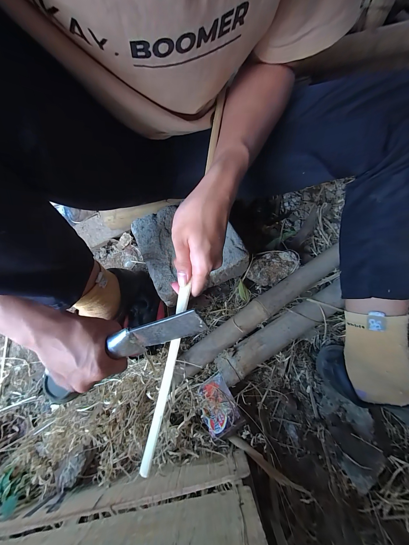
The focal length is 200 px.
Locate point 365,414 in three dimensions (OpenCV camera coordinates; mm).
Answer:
(294, 260, 367)

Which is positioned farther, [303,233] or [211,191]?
[303,233]

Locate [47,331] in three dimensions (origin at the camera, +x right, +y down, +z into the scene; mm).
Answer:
(-187, 70, 240)

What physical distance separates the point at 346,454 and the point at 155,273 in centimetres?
46.2

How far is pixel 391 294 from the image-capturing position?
0.313 metres

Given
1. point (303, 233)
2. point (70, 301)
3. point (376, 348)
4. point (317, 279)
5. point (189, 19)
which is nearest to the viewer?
point (189, 19)

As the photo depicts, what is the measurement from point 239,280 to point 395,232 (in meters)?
0.272

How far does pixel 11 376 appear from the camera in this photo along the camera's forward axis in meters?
0.434

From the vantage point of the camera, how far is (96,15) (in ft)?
0.403

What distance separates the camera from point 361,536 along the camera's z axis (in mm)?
317

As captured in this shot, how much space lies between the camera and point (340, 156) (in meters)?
0.309

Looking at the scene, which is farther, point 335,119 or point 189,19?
point 335,119

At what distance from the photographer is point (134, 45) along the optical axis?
14.6 centimetres

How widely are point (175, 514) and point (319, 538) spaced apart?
268 mm

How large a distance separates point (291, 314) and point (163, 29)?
416 mm

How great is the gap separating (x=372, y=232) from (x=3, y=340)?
2.562ft

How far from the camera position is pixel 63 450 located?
34.0 centimetres

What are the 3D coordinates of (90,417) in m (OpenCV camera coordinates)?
(-0.199, 0.253, 0.351)

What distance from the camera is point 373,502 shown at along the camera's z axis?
335mm

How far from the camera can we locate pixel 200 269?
0.234 m

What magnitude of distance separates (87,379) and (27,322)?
0.316 ft

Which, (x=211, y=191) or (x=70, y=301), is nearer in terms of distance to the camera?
(x=211, y=191)

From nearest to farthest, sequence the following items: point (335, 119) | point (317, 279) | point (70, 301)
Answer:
1. point (70, 301)
2. point (335, 119)
3. point (317, 279)
